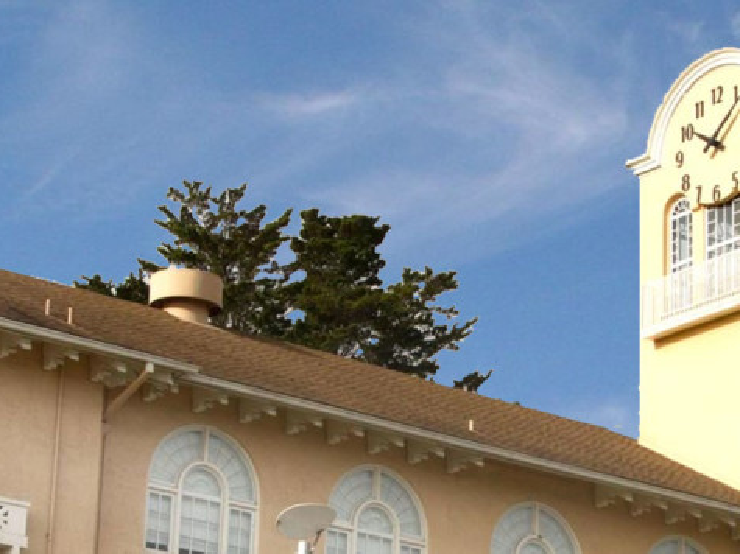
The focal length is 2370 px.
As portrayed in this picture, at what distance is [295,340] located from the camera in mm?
52539

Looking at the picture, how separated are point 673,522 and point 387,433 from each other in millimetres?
5701

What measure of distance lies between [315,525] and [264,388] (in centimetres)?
575

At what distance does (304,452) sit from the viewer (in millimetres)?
30075

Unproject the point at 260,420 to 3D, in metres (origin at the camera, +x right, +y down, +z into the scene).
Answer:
(-1.35, 1.80, 29.67)

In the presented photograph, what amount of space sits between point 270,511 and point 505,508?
407 cm

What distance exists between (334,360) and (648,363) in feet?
23.8

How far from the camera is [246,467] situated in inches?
1160

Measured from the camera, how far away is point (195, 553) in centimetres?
2862

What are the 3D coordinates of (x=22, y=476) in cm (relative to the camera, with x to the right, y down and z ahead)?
(-392, 227, 2715)

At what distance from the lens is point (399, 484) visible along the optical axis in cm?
3100

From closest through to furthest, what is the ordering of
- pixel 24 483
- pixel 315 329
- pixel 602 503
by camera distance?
pixel 24 483, pixel 602 503, pixel 315 329

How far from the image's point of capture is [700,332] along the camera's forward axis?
39128 mm

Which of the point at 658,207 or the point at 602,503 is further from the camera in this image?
the point at 658,207

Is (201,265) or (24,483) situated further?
(201,265)

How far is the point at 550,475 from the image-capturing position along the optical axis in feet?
107

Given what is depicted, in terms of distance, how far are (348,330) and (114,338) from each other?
78.9ft

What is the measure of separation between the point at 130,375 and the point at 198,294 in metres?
6.98

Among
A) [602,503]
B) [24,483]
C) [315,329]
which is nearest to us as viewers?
[24,483]

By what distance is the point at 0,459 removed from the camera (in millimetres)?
27024

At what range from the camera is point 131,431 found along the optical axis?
93.3 ft

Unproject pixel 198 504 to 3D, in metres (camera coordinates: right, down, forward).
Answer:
(-2.07, 2.76, 28.91)
